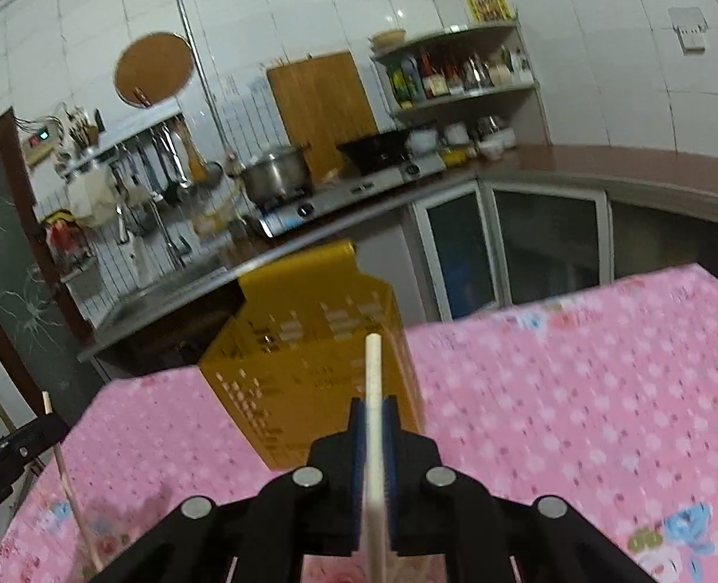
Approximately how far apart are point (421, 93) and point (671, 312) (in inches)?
62.05

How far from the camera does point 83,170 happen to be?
1.110 metres

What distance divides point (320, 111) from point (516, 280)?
1.147 m

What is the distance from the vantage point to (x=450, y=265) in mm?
1352

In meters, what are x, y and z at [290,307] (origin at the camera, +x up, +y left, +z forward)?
(-0.014, 0.060, 0.312)

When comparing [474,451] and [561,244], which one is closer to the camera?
[474,451]

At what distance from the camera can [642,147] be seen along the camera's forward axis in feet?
3.410

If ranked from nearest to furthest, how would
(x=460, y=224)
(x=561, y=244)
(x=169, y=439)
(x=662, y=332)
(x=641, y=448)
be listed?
(x=641, y=448), (x=662, y=332), (x=169, y=439), (x=561, y=244), (x=460, y=224)

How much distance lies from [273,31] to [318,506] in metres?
1.843

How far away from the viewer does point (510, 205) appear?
121.7cm

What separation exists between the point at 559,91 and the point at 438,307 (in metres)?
1.150

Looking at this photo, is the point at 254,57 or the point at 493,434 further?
the point at 254,57

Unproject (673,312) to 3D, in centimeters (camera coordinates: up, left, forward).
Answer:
(-1.8, -36.3, 30.0)

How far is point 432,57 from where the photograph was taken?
1.446 m

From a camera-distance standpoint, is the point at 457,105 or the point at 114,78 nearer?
the point at 114,78

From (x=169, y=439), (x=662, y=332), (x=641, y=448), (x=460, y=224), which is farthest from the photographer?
(x=460, y=224)

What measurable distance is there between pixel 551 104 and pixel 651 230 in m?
0.934

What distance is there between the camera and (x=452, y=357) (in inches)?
14.82

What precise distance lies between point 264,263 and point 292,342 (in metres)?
0.761

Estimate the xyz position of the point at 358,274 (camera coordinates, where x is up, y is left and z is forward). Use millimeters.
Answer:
(14, 0, 293)

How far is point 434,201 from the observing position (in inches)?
48.86

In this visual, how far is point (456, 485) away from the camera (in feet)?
0.217

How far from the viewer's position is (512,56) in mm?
1292
